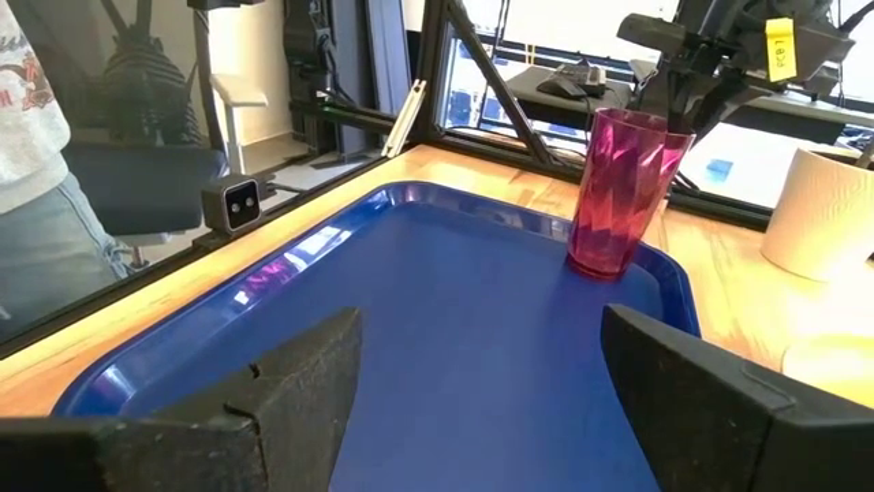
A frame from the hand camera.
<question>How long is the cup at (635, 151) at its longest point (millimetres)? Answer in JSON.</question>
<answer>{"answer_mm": 168}</answer>
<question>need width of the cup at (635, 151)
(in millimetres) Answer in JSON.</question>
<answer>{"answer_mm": 74}</answer>
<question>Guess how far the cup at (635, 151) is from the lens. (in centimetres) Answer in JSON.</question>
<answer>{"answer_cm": 38.9}</answer>
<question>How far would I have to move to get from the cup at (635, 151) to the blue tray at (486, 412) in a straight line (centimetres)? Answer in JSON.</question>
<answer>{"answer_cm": 25.7}</answer>
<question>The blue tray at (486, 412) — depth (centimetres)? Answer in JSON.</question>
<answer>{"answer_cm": 29.5}</answer>
